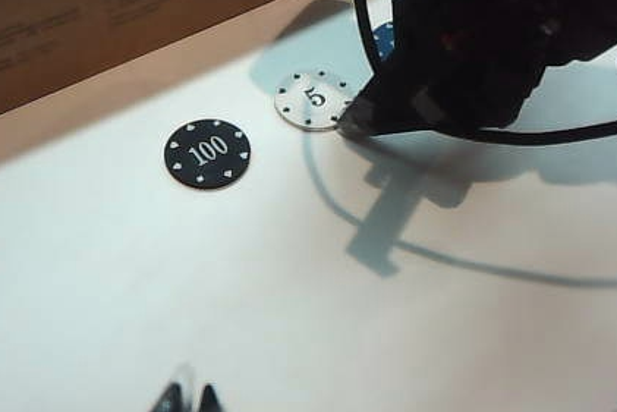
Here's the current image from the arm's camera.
Would the white chip make it through a 0.07 m-wide passage?
=> yes
Report the depth value at the white chip. Give it in m.
=> 0.316
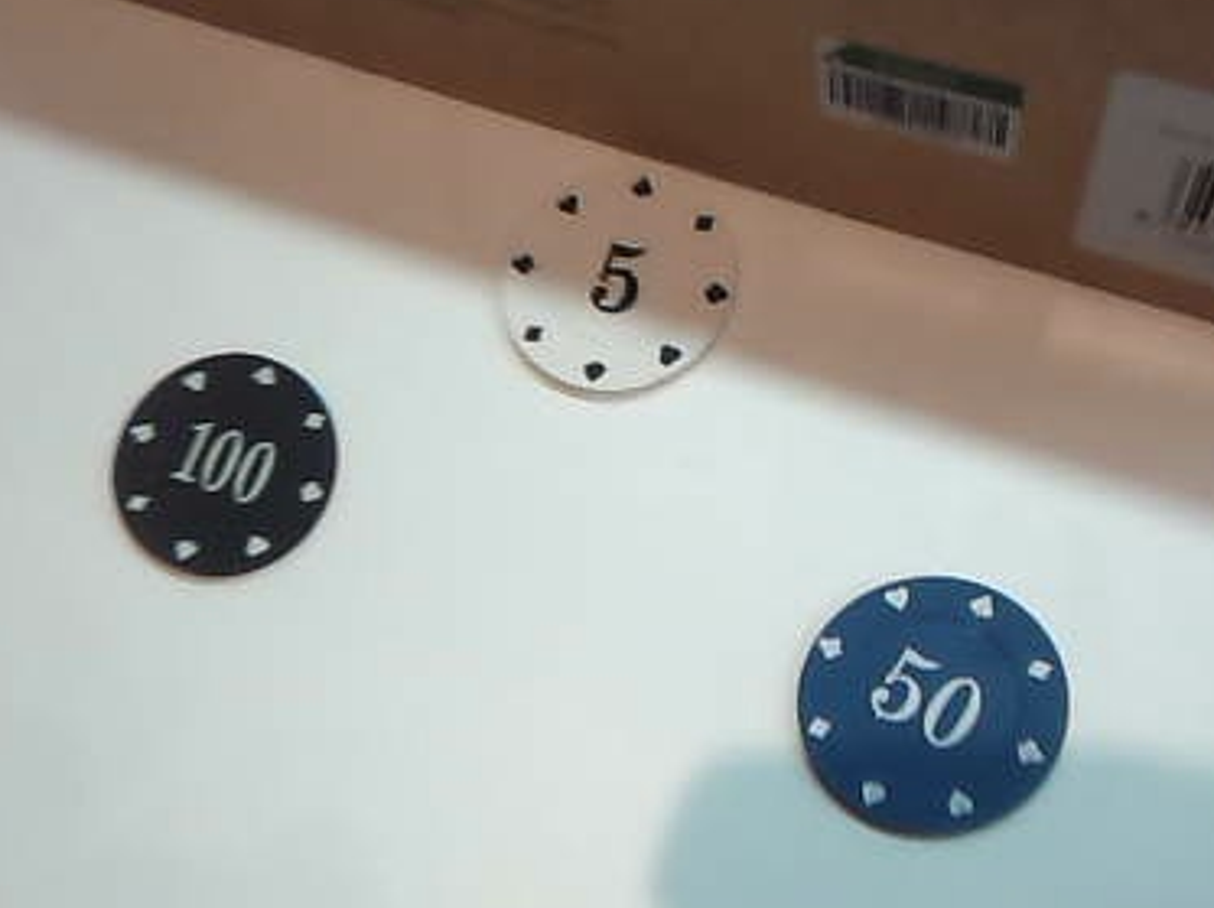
Report the depth value at the white chip. Give it in m.
=> 0.237
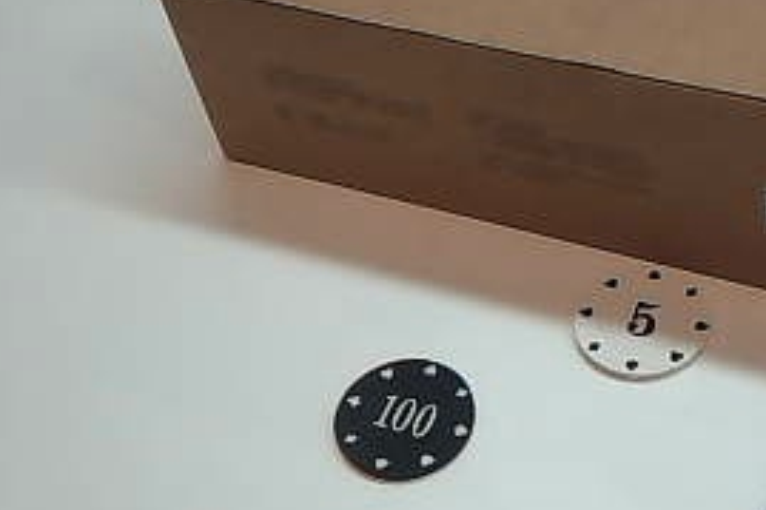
Report the depth value at the white chip at [644, 323]. Give it in m.
=> 0.357
